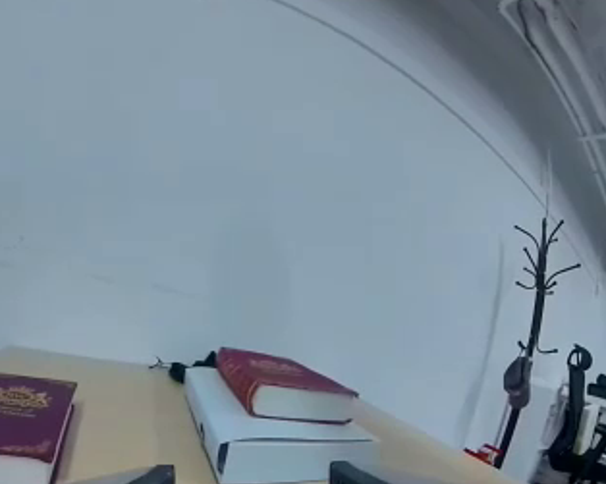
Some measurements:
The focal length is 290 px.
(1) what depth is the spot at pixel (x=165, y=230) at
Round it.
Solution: Around 0.73 m.
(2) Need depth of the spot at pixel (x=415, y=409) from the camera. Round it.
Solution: 1.13 m, roughly.
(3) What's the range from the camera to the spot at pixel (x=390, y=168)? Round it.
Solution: Somewhere near 1.17 m.
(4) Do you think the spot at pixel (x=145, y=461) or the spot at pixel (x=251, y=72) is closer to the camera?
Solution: The spot at pixel (x=145, y=461), by the look of it.
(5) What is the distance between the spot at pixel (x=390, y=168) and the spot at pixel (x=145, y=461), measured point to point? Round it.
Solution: About 1.19 m, straight-line.
